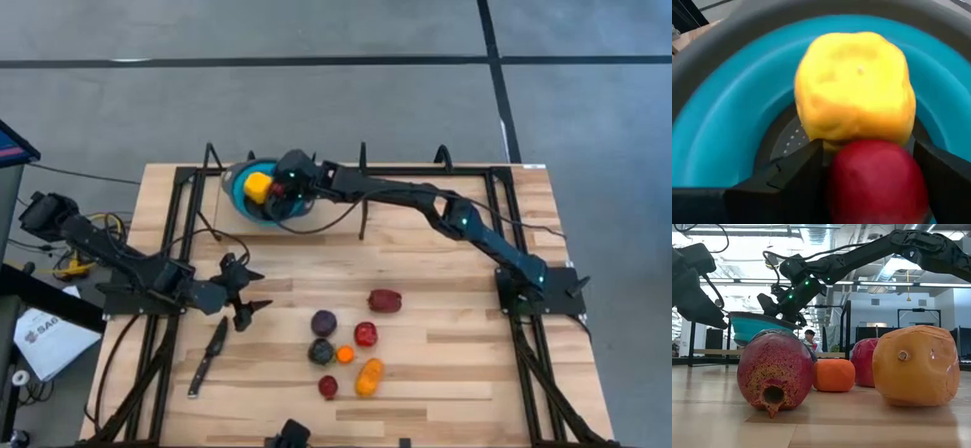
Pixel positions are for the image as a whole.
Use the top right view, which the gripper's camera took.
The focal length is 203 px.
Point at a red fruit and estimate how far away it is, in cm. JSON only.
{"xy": [877, 182], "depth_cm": 8.1}
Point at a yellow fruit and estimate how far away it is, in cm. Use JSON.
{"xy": [856, 86], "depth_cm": 9.7}
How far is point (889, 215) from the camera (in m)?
0.077
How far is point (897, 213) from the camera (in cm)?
7.8
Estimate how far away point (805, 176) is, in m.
0.077
